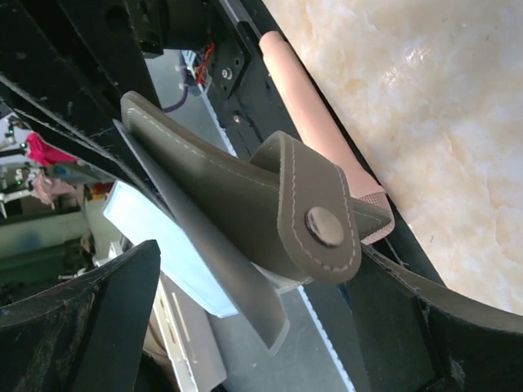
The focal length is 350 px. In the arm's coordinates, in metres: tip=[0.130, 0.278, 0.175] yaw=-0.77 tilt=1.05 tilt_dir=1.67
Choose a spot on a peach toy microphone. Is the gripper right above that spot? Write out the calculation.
Peach toy microphone: pixel (317, 128)
Going straight down, the gripper lands at: (445, 190)
Offset right in the image ≈ -0.110 m
Offset up in the image ≈ 0.035 m
Image right, in the arm's axes = (cos(yaw), sin(yaw)) = (cos(-0.77), sin(-0.77)) = (0.718, -0.696)
Image up, in the arm's axes = (-sin(yaw), cos(yaw)) = (0.696, 0.718)
Move = offset right · image right + offset up · image up = -0.110 · (0.718, -0.696) + 0.035 · (0.696, 0.718) = (-0.055, 0.102) m
New position = tip + move = (0.130, 0.278) + (-0.055, 0.102) = (0.075, 0.380) m
Distance to move = √((-0.055)² + 0.102²) = 0.116 m
Lined up (within 0.02 m)? 0.116 ≥ 0.02, so no
